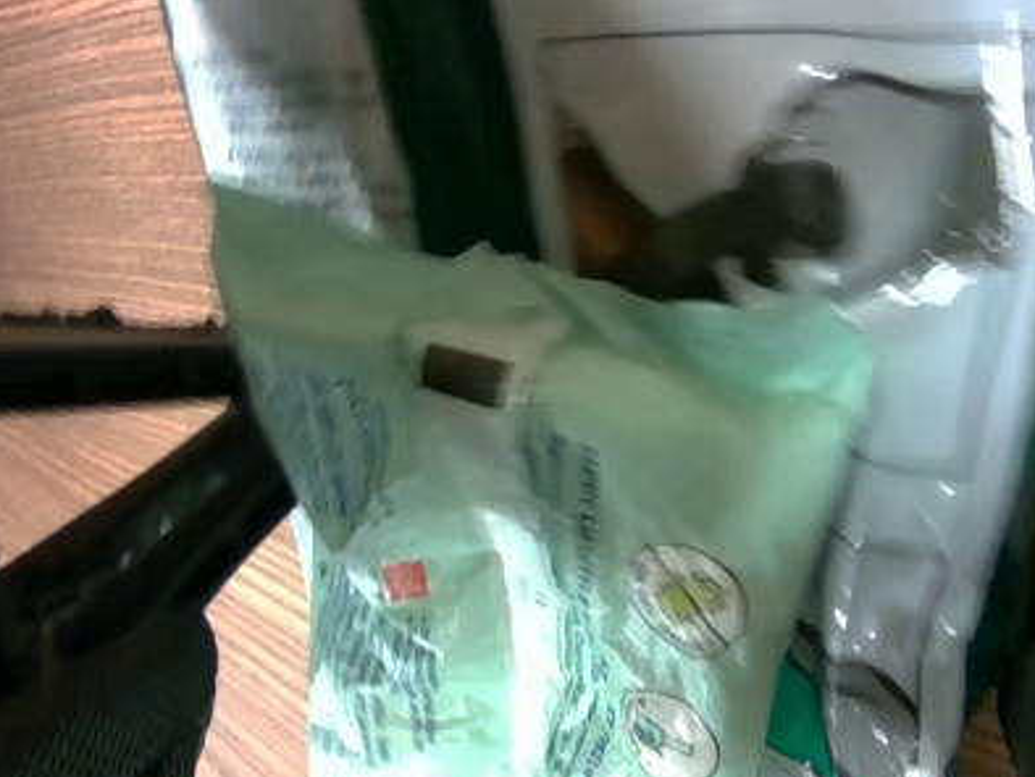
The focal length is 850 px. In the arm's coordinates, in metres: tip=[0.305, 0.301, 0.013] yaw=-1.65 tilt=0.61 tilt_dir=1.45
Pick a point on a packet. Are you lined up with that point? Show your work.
Packet: pixel (558, 444)
Spot straight below the gripper: (630, 633)
Offset right in the picture: about -0.010 m
Offset up in the picture: about 0.022 m
Picture right, in the arm's axes = (cos(yaw), sin(yaw)) = (cos(-1.65), sin(-1.65)) = (-0.079, -0.997)
Picture up, in the arm's axes = (-sin(yaw), cos(yaw)) = (0.997, -0.079)
Move = offset right * picture right + offset up * picture up = -0.010 * (-0.079, -0.997) + 0.022 * (0.997, -0.079) = (0.023, 0.008) m
Goal = tip + move = (0.305, 0.301) + (0.023, 0.008) = (0.328, 0.309) m
Length of the move = sqrt(0.023^2 + 0.008^2) = 0.024 m
Lined up (within 0.02 m)? 0.024 >= 0.02, so no
